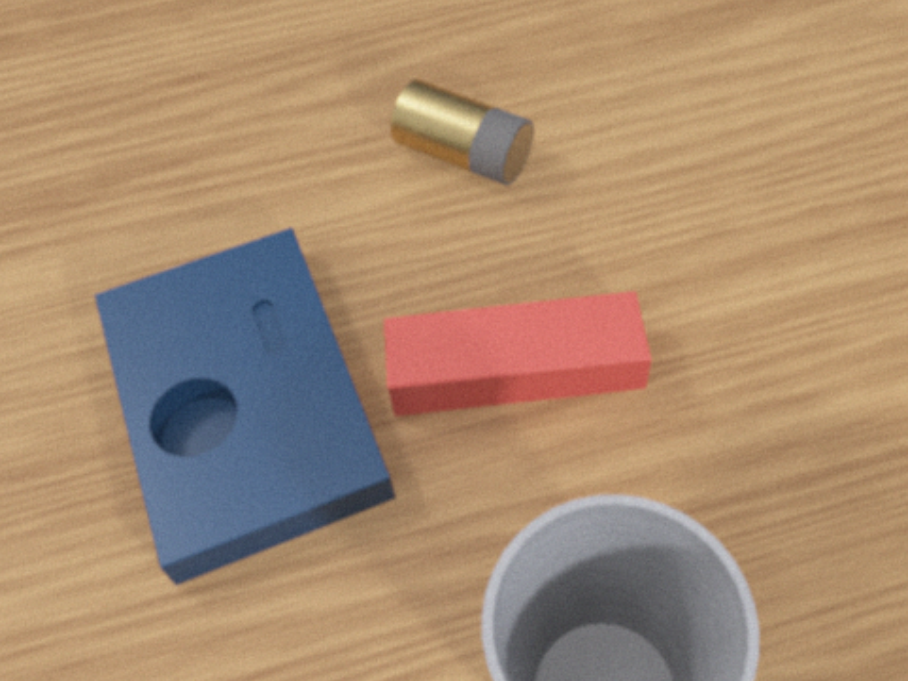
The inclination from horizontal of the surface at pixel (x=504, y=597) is 81°.
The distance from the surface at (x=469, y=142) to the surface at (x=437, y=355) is 4.5 in.
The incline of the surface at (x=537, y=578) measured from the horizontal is 82°.
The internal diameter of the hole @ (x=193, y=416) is 1.4 in.
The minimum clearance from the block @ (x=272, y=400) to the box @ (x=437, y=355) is 0.5 in.
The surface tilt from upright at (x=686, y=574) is 8°.
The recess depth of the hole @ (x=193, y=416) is 0.7 in.
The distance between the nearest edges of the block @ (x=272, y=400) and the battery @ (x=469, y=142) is 2.8 in.
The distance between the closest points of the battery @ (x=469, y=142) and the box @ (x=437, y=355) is 3.0 in.
